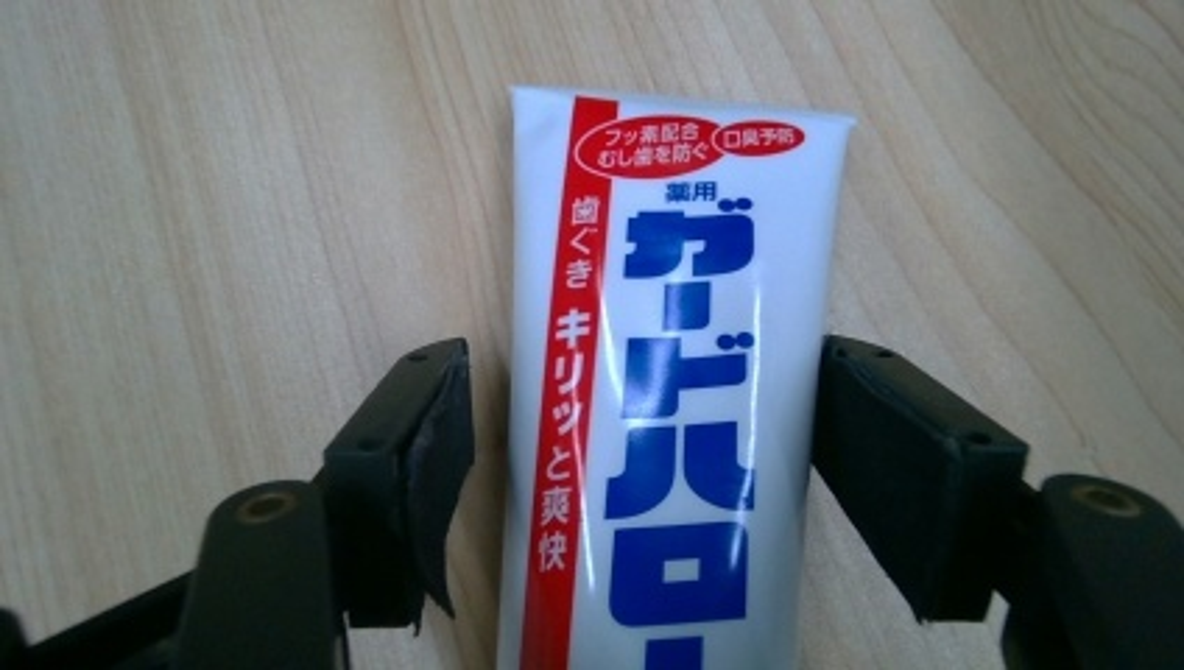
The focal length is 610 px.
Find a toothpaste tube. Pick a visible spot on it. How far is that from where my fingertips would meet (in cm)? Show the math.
Where the fingertips would meet: pixel (639, 370), depth ≈ 11.2 cm
Toothpaste tube: pixel (677, 191), depth ≈ 9.6 cm
Forward = object depth − fingertip depth = 9.6 − 11.2 = -1.6 cm
Right of the fingertips ≈ 0.5 cm
Down from the fingertips ≈ -2.9 cm
Total distance = √(forward² + right² + down²) = √((-1.6)² + 0.5² + (-2.9)²) = 3.3 cm
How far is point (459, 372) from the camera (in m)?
0.084
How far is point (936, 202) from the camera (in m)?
0.119
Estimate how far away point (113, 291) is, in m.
0.110
